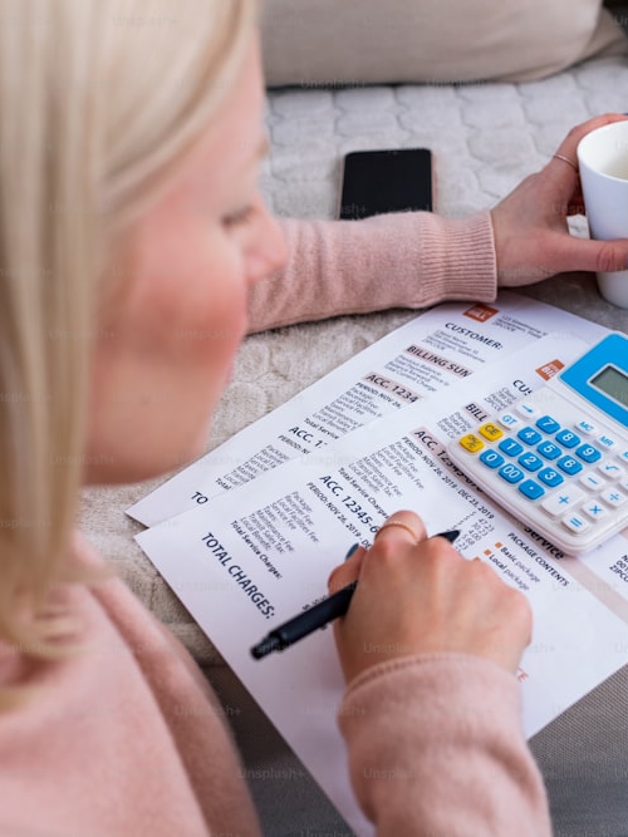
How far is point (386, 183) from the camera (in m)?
0.876
